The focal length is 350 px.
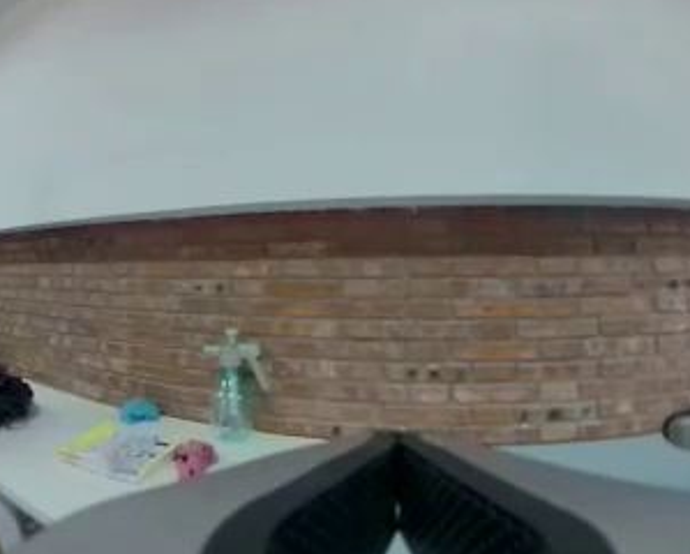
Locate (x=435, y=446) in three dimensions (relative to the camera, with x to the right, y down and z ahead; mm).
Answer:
(27, 52, 98)

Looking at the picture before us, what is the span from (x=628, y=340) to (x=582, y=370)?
0.525 feet

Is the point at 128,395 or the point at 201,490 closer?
the point at 201,490

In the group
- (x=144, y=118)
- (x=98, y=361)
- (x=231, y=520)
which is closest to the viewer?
(x=231, y=520)

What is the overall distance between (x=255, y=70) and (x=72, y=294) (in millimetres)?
1044

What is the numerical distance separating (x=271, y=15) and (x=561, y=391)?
1.39 metres

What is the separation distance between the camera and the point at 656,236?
0.76 m

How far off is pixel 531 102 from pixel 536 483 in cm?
93.4

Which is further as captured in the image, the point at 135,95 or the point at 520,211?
the point at 135,95

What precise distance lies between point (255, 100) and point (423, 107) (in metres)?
0.47

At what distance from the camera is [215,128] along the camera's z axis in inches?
36.98

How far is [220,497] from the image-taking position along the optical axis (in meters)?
0.07

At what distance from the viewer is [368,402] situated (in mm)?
911

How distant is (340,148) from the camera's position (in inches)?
33.40

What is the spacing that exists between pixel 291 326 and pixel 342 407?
0.864 feet

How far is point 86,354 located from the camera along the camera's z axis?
1.14 m

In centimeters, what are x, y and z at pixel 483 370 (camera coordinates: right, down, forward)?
(35.7, 24.6, 84.9)

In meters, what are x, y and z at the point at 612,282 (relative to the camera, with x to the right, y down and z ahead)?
(0.717, 0.016, 0.784)

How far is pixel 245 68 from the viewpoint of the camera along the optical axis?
0.94 m

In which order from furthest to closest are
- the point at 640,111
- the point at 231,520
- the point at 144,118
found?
1. the point at 144,118
2. the point at 640,111
3. the point at 231,520

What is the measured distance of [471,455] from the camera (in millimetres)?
91

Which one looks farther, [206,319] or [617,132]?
[206,319]

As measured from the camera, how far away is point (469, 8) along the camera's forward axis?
2.638 ft
